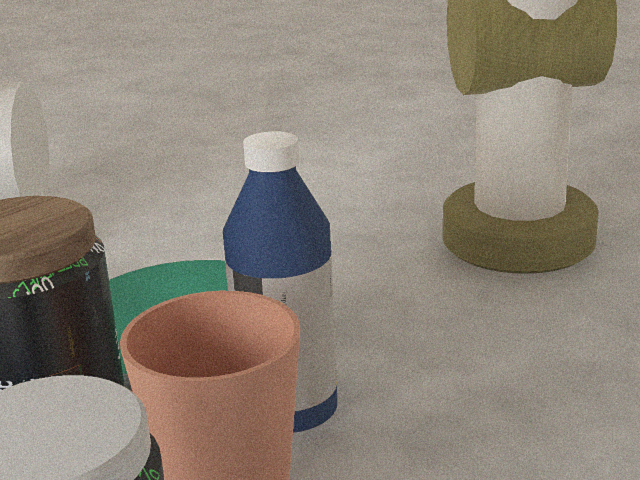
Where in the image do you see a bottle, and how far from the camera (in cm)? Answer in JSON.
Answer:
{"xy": [287, 263], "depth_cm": 54.6}

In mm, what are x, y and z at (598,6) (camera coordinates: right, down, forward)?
(196, -164, 701)

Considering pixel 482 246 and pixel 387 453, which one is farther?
pixel 482 246

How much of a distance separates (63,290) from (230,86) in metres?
0.82

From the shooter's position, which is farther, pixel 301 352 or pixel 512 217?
pixel 512 217

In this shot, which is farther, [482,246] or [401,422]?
[482,246]

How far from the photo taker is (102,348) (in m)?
0.52

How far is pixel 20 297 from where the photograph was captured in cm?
48.1

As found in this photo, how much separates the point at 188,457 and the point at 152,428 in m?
0.02

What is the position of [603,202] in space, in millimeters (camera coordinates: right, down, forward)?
(252, -33, 887)

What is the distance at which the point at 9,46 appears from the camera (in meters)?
1.54

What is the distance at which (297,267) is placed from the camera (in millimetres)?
549

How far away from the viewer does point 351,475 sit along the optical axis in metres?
0.55

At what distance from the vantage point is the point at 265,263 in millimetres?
546

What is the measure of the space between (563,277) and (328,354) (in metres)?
0.25

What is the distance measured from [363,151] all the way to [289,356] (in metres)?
0.59

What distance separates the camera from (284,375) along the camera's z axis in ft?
1.52

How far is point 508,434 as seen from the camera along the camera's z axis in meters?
0.58
